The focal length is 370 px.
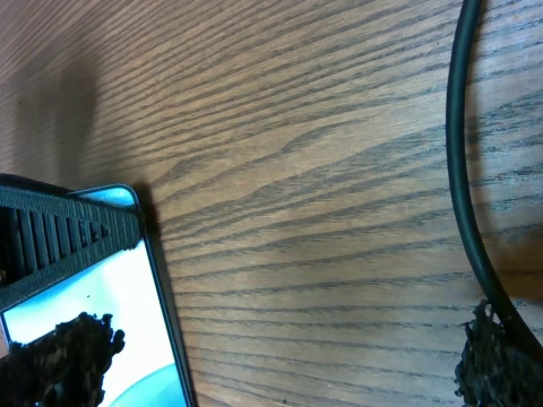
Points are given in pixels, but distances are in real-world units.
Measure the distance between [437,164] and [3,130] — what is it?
343 mm

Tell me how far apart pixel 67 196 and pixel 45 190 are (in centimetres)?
1.0

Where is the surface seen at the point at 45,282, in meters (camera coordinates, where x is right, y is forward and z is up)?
(-0.105, 0.175, -0.037)

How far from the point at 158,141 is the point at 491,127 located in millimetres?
151

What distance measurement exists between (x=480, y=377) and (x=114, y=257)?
0.191 meters

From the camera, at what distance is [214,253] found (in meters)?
0.180

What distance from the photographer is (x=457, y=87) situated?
3.94 inches

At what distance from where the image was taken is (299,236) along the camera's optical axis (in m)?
0.148

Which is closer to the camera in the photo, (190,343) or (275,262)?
(275,262)

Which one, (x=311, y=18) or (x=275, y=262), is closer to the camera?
(x=311, y=18)

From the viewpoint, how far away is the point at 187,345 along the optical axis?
0.207 meters

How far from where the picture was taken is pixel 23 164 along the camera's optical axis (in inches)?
11.86

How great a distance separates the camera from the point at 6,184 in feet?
0.554

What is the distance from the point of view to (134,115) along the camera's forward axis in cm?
20.1

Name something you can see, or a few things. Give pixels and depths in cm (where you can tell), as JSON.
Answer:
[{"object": "screen", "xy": [91, 300], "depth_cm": 23.2}, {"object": "cable", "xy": [460, 170]}]

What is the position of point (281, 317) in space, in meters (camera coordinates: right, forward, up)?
(0.004, 0.161, -0.050)

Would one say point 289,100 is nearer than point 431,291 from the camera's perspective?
No

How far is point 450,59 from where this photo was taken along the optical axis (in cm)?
10.1
